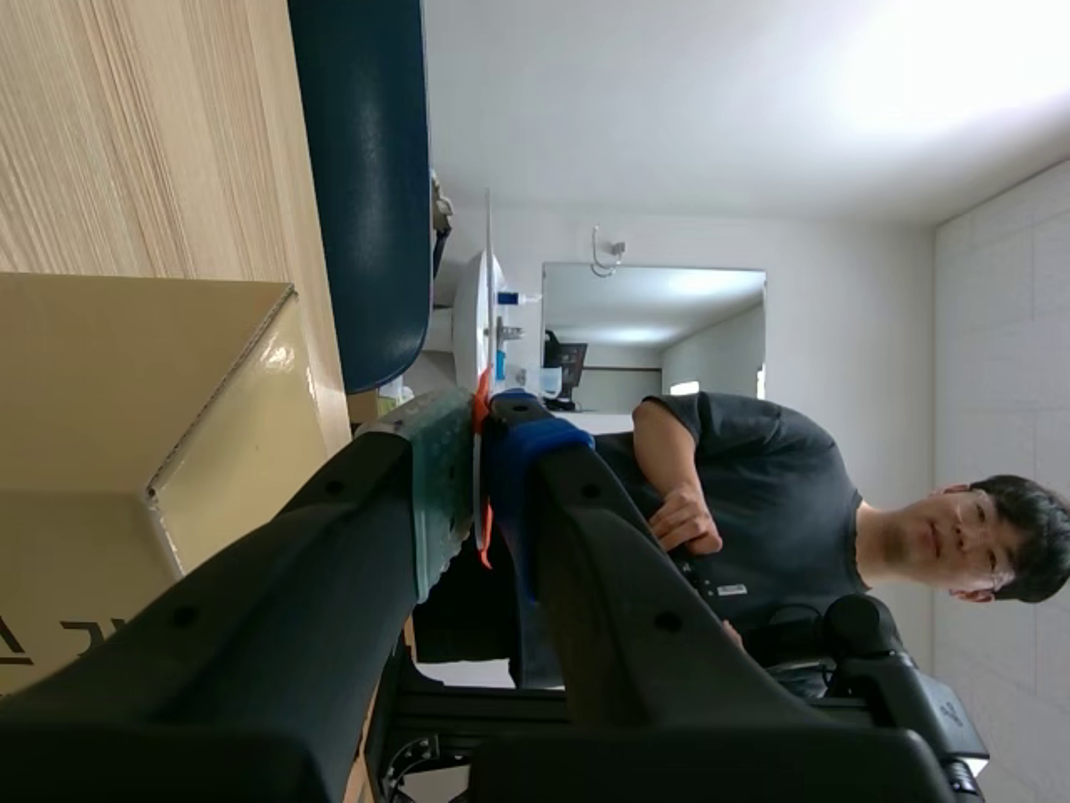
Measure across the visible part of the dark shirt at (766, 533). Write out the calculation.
True span: about 36.0 cm
Opposite edges: (752, 398), (775, 614)
Apparent span = sqrt((775 - 752)^2 + (614 - 398)^2) = 217 px
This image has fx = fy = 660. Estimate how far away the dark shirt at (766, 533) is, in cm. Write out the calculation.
Depth = focal length * true span / apparent span = 660 * 36.0 / 217 = 109.5 cm
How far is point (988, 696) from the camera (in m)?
2.246
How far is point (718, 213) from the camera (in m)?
2.604
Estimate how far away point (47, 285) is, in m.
0.197
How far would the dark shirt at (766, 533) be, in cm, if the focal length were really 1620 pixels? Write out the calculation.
Depth = focal length * true span / apparent span = 1620 * 36.0 / 217 = 268.8 cm
